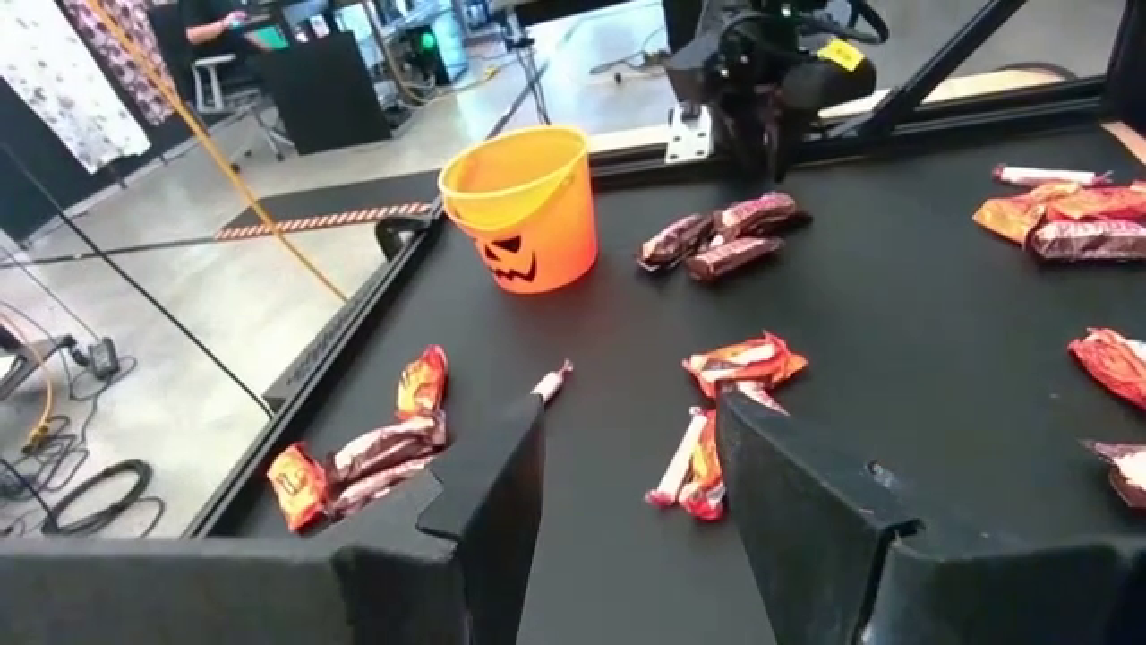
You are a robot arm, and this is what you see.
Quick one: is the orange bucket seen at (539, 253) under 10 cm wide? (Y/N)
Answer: N
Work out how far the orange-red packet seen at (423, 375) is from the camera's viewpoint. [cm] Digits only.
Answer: 47.7
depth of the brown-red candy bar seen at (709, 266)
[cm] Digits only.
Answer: 50.0
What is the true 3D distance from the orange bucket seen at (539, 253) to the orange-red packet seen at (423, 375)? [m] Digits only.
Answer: 0.153
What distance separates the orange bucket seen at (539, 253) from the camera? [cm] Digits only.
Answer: 53.5
